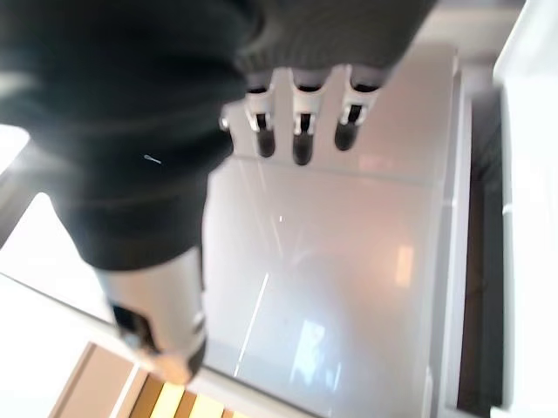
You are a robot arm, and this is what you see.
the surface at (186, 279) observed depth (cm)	7
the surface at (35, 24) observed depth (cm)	4
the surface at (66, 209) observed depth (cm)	6
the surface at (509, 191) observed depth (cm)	46
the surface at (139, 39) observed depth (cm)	4
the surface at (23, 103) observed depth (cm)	5
